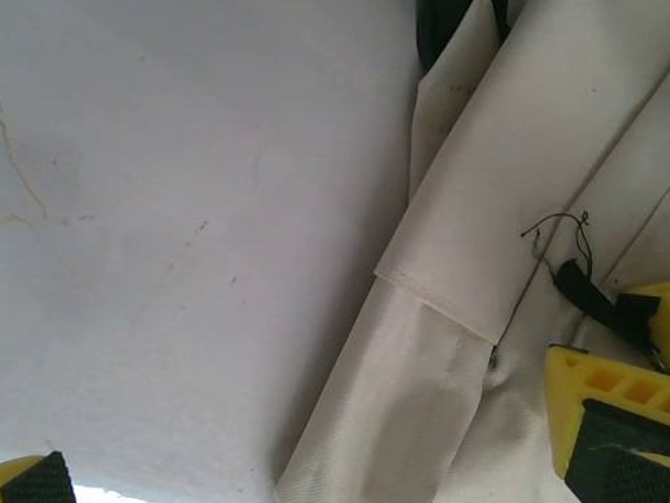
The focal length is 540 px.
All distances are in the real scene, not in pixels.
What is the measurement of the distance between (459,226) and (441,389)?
0.201 feet

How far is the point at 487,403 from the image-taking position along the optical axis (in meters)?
0.20

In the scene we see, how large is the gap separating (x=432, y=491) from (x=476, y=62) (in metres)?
0.16

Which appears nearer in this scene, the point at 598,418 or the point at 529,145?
the point at 598,418

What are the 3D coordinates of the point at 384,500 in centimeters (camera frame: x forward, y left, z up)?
(19.4, -1.8, -9.2)

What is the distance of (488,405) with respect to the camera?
0.20 meters

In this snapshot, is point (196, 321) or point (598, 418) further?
point (196, 321)

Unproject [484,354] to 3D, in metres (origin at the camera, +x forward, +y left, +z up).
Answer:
(0.203, -0.057, -0.039)

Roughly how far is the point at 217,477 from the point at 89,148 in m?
0.12

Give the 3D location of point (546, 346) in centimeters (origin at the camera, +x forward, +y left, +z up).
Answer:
(20.5, -8.1, -3.6)

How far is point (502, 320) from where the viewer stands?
202 millimetres

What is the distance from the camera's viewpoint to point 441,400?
19.9 cm

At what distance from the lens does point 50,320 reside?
0.16 meters

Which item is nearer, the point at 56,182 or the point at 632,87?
the point at 56,182

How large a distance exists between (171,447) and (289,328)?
0.197 feet

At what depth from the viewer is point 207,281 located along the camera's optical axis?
0.613ft

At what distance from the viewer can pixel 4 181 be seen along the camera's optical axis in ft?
0.51

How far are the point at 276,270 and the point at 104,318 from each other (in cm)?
6.1

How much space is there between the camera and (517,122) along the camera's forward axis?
0.19 metres

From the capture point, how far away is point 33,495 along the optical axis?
0.08 m
